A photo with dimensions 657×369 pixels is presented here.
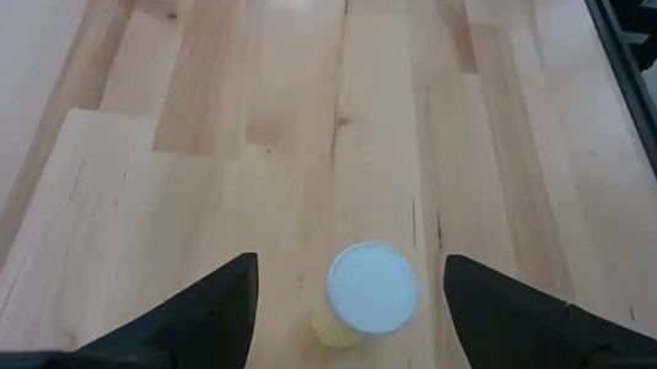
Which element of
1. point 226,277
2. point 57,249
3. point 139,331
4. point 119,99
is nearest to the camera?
point 139,331

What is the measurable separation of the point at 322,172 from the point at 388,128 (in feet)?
0.154

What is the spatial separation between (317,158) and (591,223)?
145mm

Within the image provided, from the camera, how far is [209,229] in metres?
0.172

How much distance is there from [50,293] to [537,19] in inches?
12.92

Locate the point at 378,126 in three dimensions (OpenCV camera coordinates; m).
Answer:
(0.027, -0.031, 0.215)

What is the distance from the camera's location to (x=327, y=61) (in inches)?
9.11

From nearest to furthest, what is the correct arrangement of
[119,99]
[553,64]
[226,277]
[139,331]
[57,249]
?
[139,331], [226,277], [57,249], [119,99], [553,64]

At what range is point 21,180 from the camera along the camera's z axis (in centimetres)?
16.9

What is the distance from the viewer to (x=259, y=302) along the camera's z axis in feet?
0.527

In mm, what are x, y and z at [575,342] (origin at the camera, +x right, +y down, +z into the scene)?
(38, 24, 61)

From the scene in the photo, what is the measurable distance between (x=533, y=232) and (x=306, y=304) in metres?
0.119

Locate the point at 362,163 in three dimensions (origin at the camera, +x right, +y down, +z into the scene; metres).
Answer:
(0.017, -0.010, 0.201)

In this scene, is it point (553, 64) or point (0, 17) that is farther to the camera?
point (553, 64)

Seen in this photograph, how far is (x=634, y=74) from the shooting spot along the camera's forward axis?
10.64 inches

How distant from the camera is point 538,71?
25.7 cm

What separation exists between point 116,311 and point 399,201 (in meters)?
0.132

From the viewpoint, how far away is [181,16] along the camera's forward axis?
0.231 m

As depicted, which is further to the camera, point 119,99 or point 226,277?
point 119,99

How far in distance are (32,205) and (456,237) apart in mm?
189

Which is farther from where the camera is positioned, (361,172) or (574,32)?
(574,32)

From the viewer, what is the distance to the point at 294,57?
0.753 ft

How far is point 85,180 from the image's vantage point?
0.569 feet
